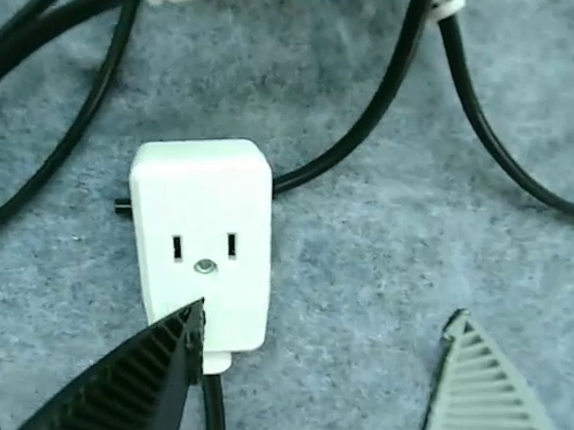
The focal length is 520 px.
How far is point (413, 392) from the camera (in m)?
0.15
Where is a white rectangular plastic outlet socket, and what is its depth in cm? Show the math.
Location: (202, 240)
Edge pixels: (137, 257), (270, 257)
Size in pixels = 270 − 137 = 133 px
True size ≈ 3.0 cm
Distance from the camera = focal length × true size / size in pixels = 520 × 3.0 / 133 = 11.7 cm
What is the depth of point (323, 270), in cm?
13.8
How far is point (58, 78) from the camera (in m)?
0.12
